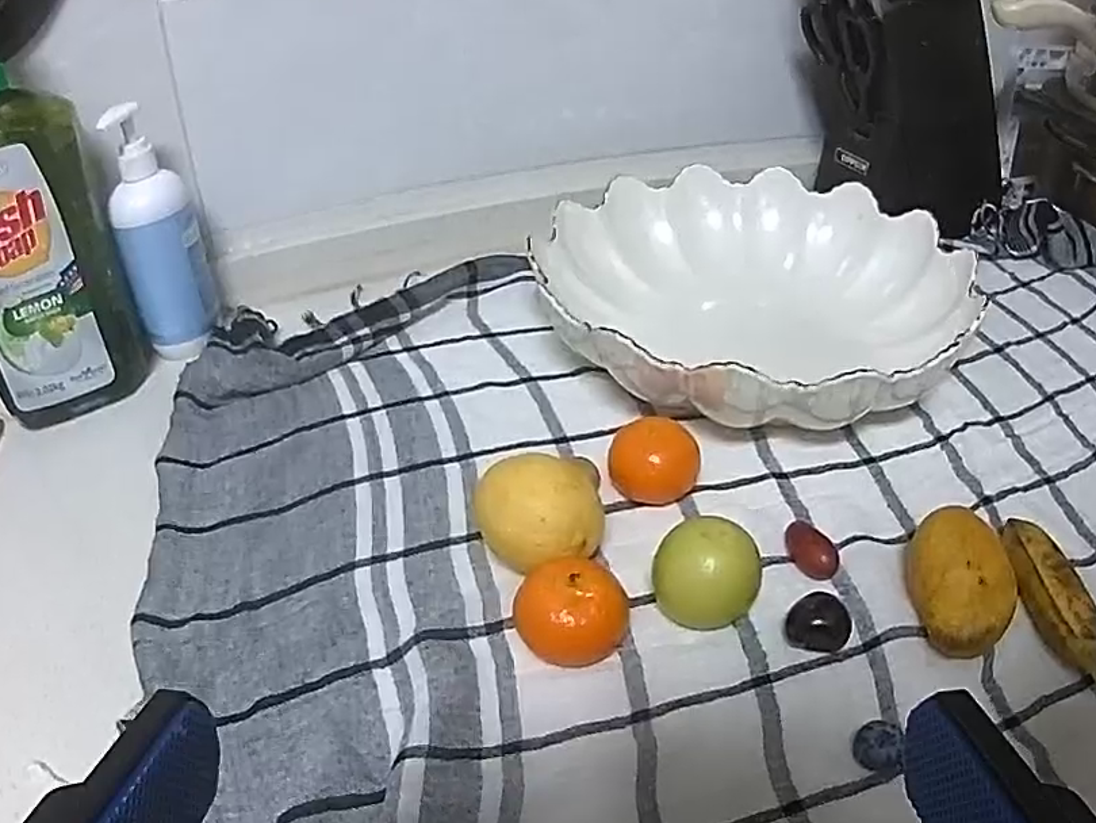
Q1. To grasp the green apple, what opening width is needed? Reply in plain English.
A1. The physical width of the green apple comes out to 1.8 inches.

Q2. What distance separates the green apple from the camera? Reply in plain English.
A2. The depth at the green apple is 13.3 inches.

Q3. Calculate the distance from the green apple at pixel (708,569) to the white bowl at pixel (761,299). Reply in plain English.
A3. Measured point to point, the green apple at pixel (708,569) and the white bowl at pixel (761,299) are 11.5 inches apart.

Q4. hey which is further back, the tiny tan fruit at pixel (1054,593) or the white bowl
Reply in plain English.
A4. Checking the tiny tan fruit at pixel (1054,593) against the white bowl, the farther from the camera turns out to be the white bowl.

